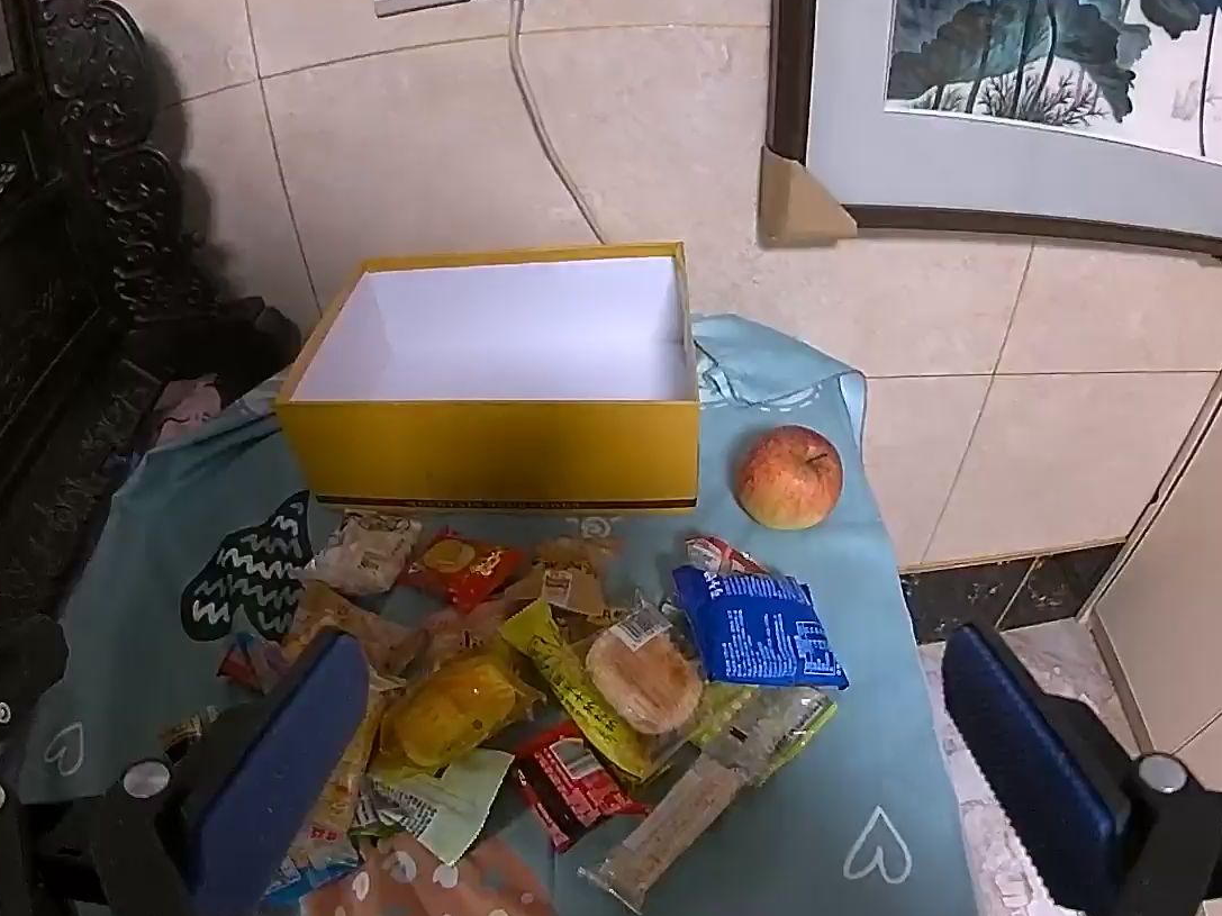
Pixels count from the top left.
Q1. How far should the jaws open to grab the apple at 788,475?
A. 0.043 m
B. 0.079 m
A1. B

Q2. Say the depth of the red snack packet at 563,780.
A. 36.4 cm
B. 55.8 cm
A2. A

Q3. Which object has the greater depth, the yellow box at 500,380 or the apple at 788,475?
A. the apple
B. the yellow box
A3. B

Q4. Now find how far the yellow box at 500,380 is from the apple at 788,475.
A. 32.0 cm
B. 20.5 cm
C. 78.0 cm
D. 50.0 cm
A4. A

